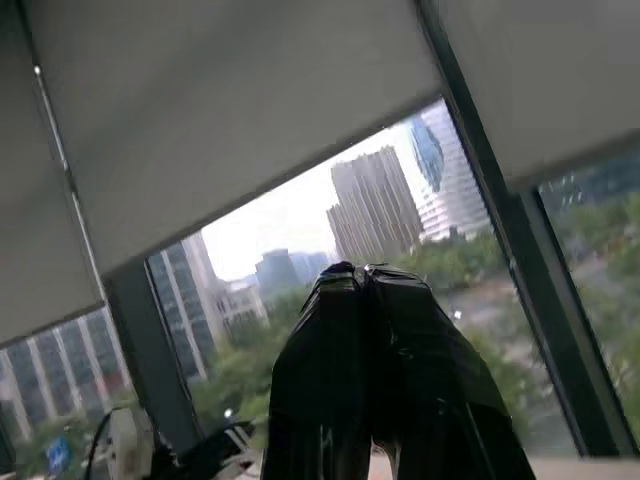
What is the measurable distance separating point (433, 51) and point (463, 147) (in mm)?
185

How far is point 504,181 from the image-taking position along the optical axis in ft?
2.346

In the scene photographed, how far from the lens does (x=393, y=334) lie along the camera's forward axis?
0.067m

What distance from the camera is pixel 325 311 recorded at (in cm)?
7.2

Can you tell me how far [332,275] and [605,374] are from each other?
2.690ft

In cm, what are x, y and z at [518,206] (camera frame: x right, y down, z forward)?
(37.4, -6.3, 72.0)

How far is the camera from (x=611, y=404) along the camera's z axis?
0.694m

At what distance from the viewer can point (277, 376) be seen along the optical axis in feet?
0.211

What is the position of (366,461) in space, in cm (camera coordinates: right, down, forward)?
(0.8, 3.4, 6.1)

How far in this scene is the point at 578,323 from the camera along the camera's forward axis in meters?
0.704

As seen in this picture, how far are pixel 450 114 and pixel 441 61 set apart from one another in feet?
0.328

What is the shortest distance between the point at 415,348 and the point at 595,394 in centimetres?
82.8

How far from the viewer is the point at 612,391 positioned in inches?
26.62

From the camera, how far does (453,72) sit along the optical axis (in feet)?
2.305

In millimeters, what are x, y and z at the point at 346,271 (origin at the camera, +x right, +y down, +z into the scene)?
(7, 7, 90)

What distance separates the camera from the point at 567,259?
0.711 meters

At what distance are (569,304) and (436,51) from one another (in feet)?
1.702
